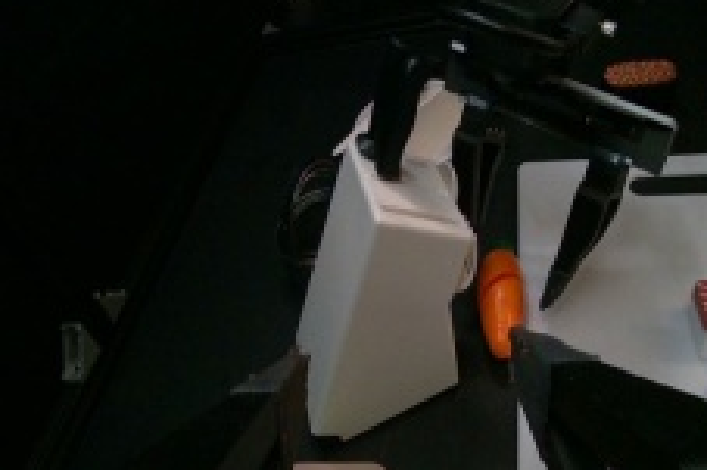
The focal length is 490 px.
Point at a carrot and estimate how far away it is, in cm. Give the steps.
Pixel: (499, 284)
Edge pixels: (478, 305), (524, 305)
Size in the image = 524 - 478 = 46 px
True size ~ 3.4 cm
Distance from the camera = focal length * true size / size in the image = 490 * 3.4 / 46 = 36.2 cm
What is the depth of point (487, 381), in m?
0.354
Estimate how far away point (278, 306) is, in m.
0.432
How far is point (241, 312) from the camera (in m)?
0.435
